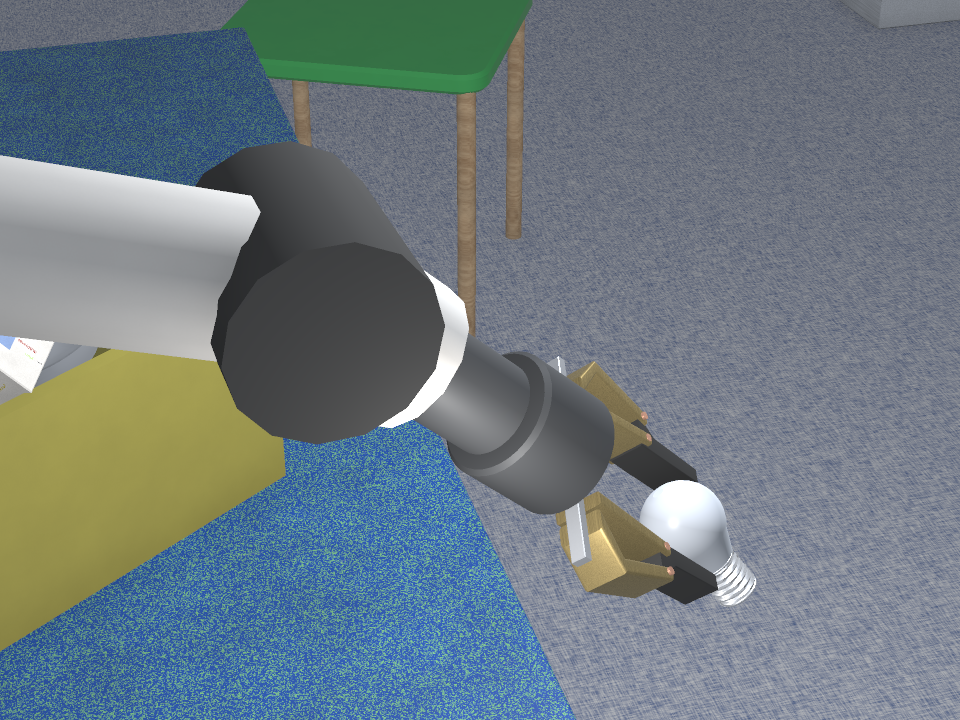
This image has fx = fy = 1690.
* **the spot at pixel <452, 454> depth:** 84.5 cm
* **sensor-to-spot at pixel <159, 350> distance:** 71.8 cm
* **the spot at pixel <332, 363> distance from the bulb seen at <699, 535>:** 29.4 cm
* **farther one between the spot at pixel <942, 600> and the bulb seen at <699, 535>:** The spot at pixel <942, 600>
* **range offset the spot at pixel <202, 507> behind the spot at pixel <332, 363>:** 50.8 cm
